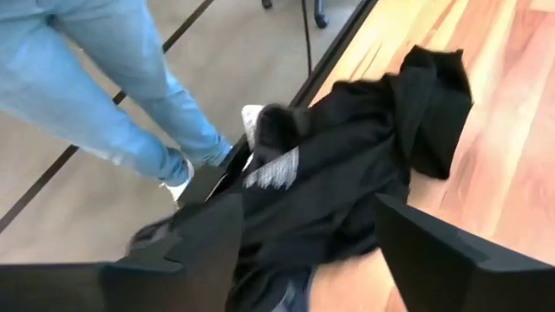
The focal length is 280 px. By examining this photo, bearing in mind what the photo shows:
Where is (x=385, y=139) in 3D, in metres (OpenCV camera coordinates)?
(0.083, -0.014, 0.224)

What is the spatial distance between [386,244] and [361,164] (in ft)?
0.417

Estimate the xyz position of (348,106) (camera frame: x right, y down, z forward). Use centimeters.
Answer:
(5.7, -4.4, 24.3)

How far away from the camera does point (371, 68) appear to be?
324mm

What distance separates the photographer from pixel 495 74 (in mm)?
280

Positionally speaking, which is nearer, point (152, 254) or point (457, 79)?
point (152, 254)

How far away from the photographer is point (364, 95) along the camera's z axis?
0.244 m

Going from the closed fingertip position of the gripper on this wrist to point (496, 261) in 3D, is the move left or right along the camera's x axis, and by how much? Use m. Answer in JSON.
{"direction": "right", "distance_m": 0.034}

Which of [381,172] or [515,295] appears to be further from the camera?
[381,172]

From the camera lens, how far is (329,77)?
33.0 centimetres

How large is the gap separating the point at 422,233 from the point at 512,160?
0.230 metres

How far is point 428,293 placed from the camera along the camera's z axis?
7.1cm

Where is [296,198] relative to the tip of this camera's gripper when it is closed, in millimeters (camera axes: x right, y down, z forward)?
(0, 12, 95)

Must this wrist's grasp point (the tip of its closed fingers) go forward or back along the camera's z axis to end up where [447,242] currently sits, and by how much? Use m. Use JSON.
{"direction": "back", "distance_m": 0.043}

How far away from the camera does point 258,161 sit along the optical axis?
0.227 metres

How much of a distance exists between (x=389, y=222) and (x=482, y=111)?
0.801 ft

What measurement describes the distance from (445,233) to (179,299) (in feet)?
0.211

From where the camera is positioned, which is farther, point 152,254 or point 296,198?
point 296,198

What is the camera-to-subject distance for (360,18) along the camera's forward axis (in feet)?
1.199

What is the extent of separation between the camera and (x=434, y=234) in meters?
0.071

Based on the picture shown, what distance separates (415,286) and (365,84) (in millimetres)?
205

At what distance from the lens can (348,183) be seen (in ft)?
0.695

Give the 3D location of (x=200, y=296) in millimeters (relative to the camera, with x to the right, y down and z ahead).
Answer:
(-19, 33, 66)

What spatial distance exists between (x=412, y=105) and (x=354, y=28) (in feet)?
0.612

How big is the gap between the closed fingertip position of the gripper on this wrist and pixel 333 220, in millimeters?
108
